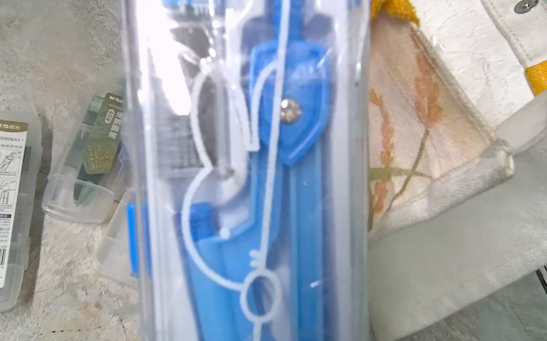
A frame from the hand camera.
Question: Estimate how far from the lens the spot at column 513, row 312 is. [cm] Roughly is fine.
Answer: 45cm

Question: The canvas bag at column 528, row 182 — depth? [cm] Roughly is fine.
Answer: 19cm

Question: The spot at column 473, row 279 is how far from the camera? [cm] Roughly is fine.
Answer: 24cm

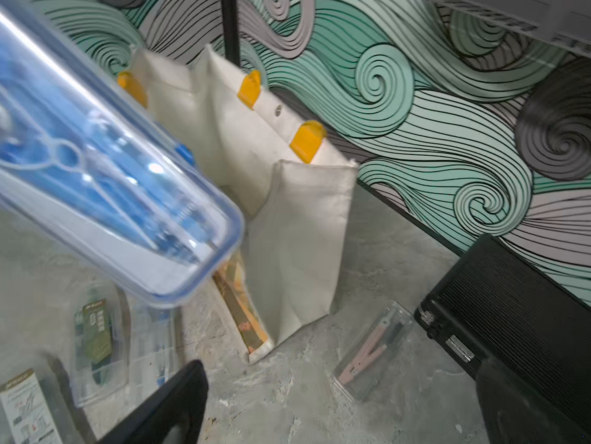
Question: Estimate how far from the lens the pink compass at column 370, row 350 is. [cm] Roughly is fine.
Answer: 36cm

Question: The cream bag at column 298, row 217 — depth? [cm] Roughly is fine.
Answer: 27cm

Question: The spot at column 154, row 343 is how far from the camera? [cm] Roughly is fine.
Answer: 35cm

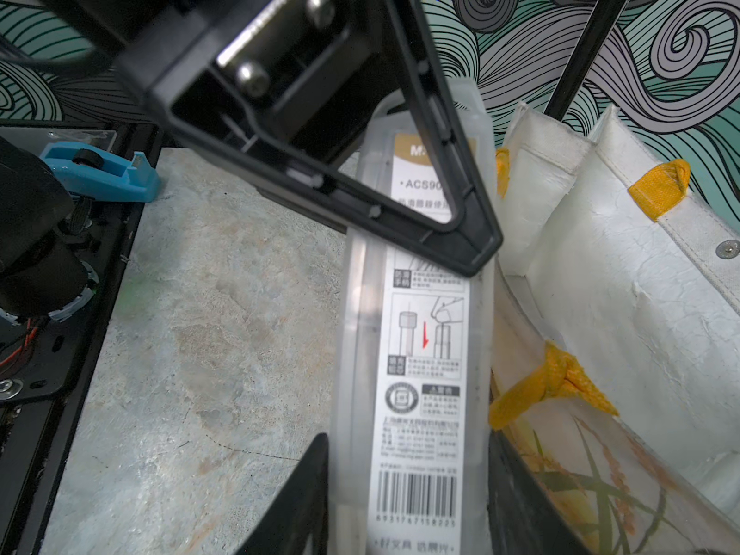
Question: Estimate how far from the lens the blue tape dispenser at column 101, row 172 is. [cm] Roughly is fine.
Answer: 40cm

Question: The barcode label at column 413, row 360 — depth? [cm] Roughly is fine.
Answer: 8cm

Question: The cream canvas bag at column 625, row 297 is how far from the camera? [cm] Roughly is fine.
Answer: 24cm

